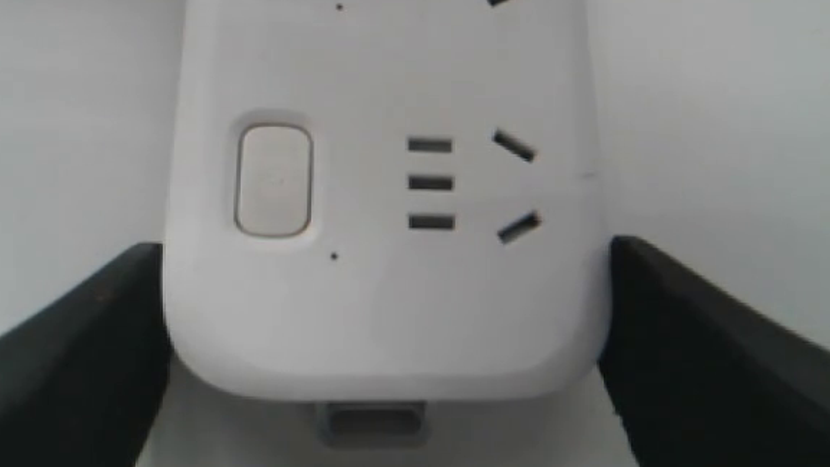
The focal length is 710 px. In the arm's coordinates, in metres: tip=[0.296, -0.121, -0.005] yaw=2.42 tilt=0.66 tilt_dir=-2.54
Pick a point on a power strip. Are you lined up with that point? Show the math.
Power strip: at (386, 235)
Going straight down, the gripper lands at: (389, 321)
Offset right in the image ≈ -0.004 m
Offset up in the image ≈ 0.012 m
Image right, in the arm's axes = (cos(yaw), sin(yaw)) = (cos(2.42), sin(2.42)) = (-0.751, 0.661)
Image up, in the arm's axes = (-sin(yaw), cos(yaw)) = (-0.661, -0.751)
Move = offset right × image right + offset up × image up = -0.004 × (-0.751, 0.661) + 0.012 × (-0.661, -0.751) = (-0.005, -0.012) m
Target = tip + move = (0.296, -0.121) + (-0.005, -0.012) = (0.291, -0.133) m
Length of the move = √((-0.005)² + (-0.012)²) = 0.013 m
Lined up (within 0.02 m)? 0.013 < 0.02, so yes
